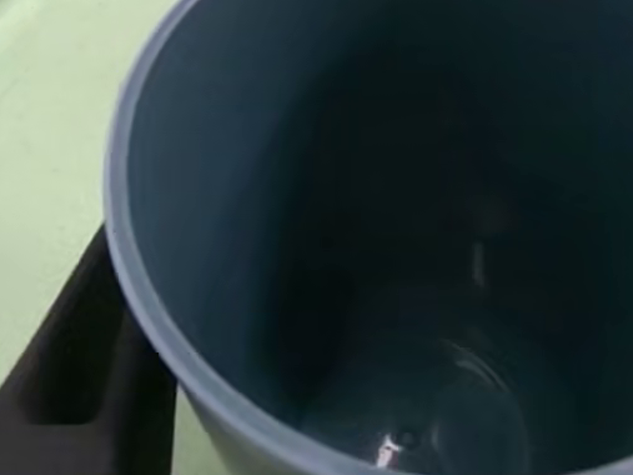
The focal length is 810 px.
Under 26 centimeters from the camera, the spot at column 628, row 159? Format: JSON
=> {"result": true}
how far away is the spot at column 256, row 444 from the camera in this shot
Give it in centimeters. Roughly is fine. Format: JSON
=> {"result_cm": 7}
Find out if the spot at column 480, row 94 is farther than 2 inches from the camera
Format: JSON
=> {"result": true}
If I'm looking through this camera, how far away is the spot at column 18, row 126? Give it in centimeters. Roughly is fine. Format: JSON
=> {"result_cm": 22}
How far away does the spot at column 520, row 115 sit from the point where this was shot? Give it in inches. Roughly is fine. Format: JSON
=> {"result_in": 5}
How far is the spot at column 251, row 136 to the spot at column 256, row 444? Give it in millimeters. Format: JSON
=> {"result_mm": 58}
